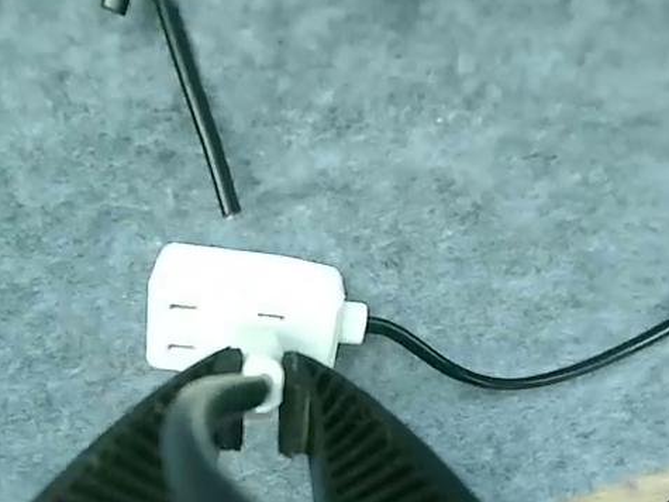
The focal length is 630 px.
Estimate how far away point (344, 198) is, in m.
0.164
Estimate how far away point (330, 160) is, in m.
0.160
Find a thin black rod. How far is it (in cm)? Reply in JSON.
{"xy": [186, 81], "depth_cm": 14.7}
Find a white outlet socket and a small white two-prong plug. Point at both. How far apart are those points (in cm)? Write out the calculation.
White outlet socket: pixel (245, 309), depth ≈ 15.7 cm
Small white two-prong plug: pixel (261, 370), depth ≈ 12.7 cm
Gap in the image plane ≈ 1.1 cm
Depth gap = 15.7 - 12.7 = 3.0 cm
Straight-line distance = √(gap in the image plane² + depth gap²) = √(1.1² + 3.0²) = 3.2 cm
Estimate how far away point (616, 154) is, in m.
0.159
